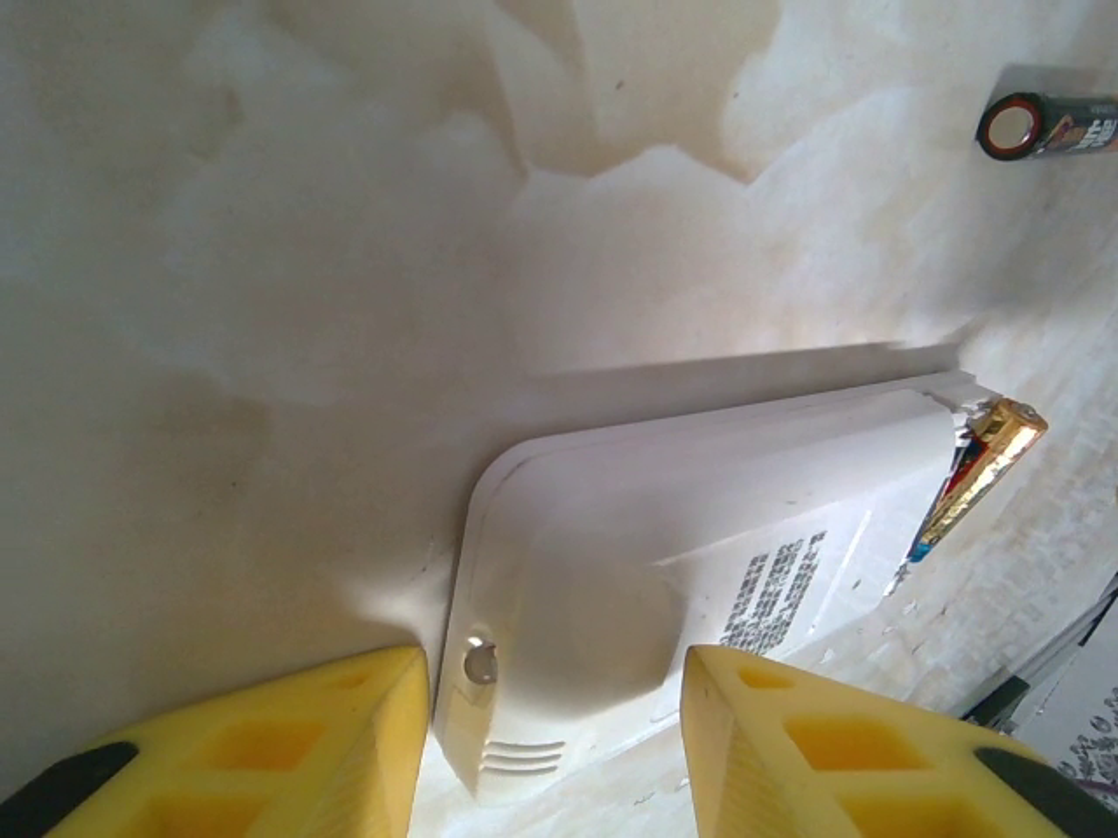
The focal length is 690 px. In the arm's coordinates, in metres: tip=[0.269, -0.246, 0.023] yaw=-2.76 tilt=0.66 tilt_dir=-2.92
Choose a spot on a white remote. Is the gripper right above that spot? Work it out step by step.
White remote: pixel (699, 543)
Where the gripper would land: (553, 675)
Gap right in the picture ≈ 0.015 m
Gap up in the picture ≈ 0.022 m
Picture right, in the arm's axes = (cos(yaw), sin(yaw)) = (cos(-2.76), sin(-2.76)) = (-0.928, -0.372)
Picture up, in the arm's axes = (-sin(yaw), cos(yaw)) = (0.372, -0.928)
Move = gap right * picture right + gap up * picture up = 0.015 * (-0.928, -0.372) + 0.022 * (0.372, -0.928) = (-0.006, -0.026) m
New position = tip + move = (0.269, -0.246) + (-0.006, -0.026) = (0.263, -0.272) m
Distance to move = sqrt((-0.006)^2 + (-0.026)^2) = 0.027 m
Lined up (within 0.02 m)? 0.027 >= 0.02, so no
